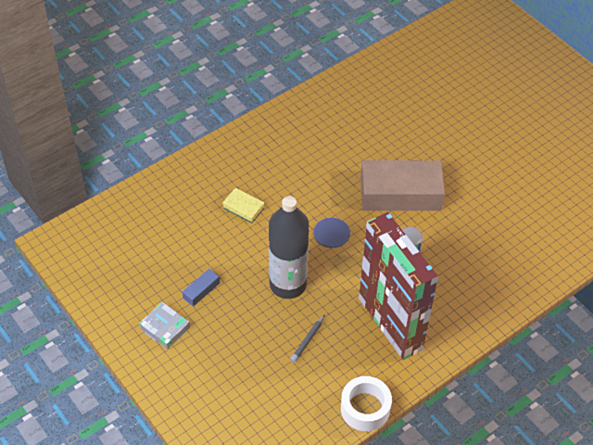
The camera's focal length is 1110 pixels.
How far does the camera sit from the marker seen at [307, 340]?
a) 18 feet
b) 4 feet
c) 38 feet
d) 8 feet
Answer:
d
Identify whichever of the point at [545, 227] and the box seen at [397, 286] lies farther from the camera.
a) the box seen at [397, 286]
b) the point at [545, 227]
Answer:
b
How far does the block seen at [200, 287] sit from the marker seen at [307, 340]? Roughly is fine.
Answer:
1 foot
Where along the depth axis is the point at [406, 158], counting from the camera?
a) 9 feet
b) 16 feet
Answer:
a
